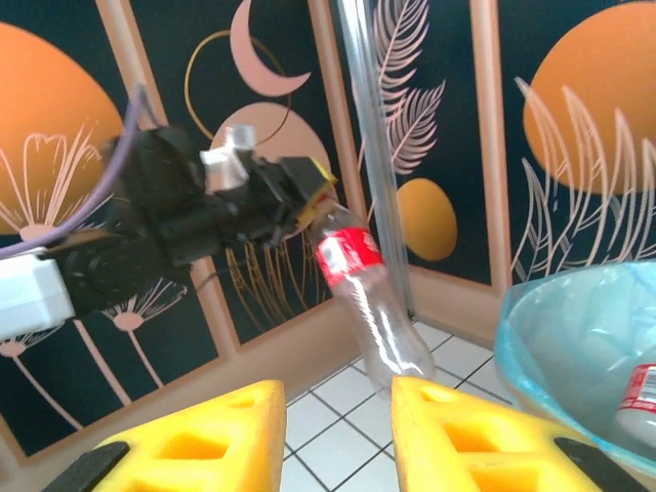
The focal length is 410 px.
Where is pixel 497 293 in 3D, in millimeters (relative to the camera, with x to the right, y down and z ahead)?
(320, 82, 761)

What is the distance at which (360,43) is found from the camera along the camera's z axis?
30.55 inches

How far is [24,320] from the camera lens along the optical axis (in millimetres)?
280

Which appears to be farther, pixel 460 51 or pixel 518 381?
pixel 460 51

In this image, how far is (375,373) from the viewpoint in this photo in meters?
0.372

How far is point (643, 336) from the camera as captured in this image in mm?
398

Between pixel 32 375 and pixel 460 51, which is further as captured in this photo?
pixel 460 51

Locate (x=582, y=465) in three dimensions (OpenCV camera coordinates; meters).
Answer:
(0.035, 0.030, 0.056)

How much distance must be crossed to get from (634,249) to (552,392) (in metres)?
0.295

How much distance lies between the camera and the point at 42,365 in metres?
0.580

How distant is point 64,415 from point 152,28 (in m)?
0.593

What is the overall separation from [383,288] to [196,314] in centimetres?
43.0

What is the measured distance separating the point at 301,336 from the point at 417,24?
62.1cm

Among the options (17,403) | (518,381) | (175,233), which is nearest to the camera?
(518,381)

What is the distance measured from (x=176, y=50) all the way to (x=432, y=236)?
1.886ft

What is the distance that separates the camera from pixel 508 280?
0.731m

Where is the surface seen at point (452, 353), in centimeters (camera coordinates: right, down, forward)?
(24.3, 20.0, 78.5)

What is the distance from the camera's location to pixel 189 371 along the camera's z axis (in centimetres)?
71.2

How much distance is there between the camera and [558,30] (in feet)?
1.722

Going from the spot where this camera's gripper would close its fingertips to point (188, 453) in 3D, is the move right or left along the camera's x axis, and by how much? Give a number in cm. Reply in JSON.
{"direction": "left", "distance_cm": 2.7}

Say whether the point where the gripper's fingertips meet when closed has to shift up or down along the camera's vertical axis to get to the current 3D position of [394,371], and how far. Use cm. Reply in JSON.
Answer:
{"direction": "down", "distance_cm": 7.4}

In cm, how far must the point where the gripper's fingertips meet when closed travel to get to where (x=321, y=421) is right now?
65.0

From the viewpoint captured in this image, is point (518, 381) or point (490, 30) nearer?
point (518, 381)

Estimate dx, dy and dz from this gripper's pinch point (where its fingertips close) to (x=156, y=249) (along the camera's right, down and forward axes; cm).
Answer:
(-14.4, -3.5, 24.2)

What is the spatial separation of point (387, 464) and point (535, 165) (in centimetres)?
49.8

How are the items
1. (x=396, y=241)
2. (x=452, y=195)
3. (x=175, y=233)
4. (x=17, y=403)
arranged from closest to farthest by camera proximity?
(x=175, y=233)
(x=17, y=403)
(x=452, y=195)
(x=396, y=241)

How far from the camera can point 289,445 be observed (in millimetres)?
656
